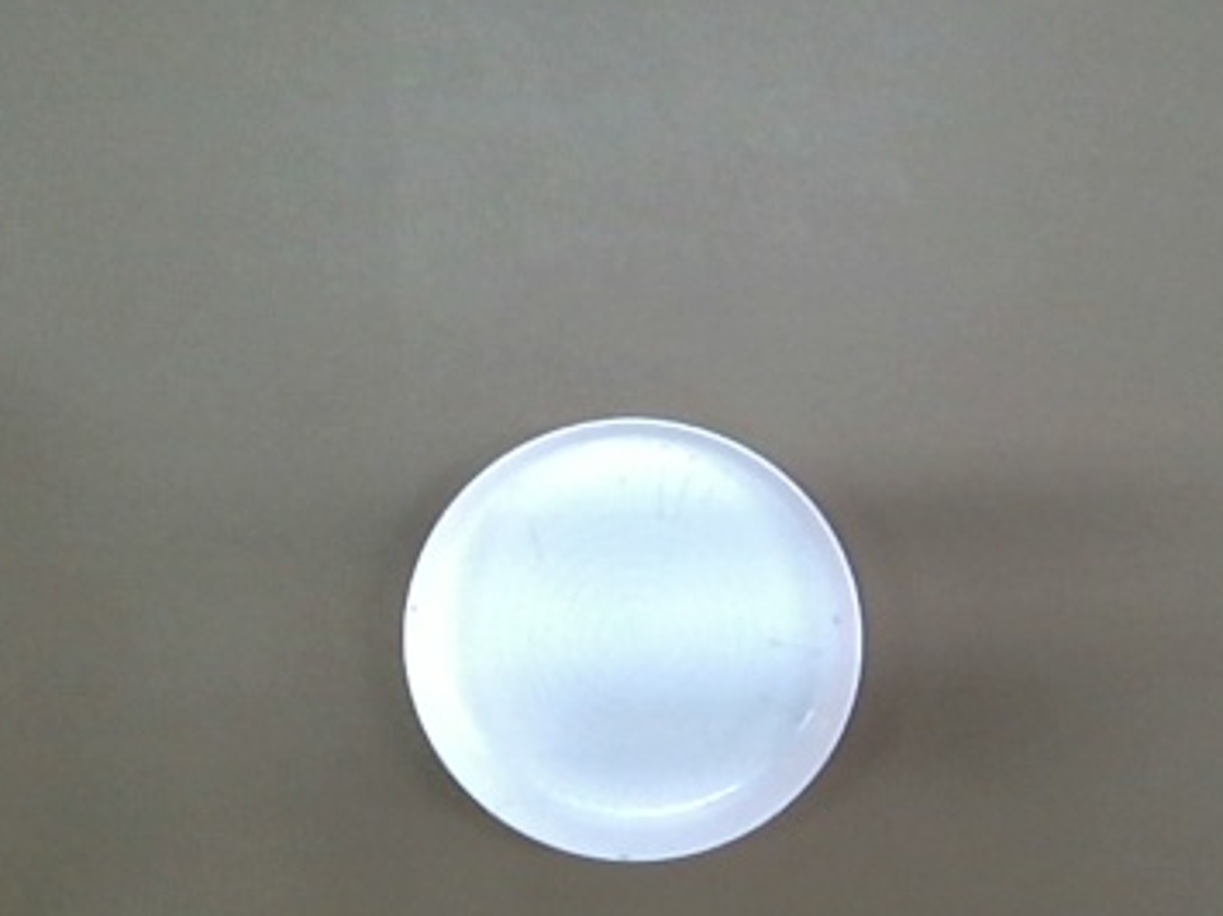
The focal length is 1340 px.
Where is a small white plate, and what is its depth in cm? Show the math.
Location: (632, 604)
Edge pixels: (404, 638), (859, 638)
Size in the image = 859 − 404 = 455 px
Real size ≈ 18.4 cm
Depth = focal length × real size / size in the image = 1340 × 18.4 / 455 = 54.2 cm
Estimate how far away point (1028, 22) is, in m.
0.52
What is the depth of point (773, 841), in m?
0.57
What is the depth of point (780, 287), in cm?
53.2
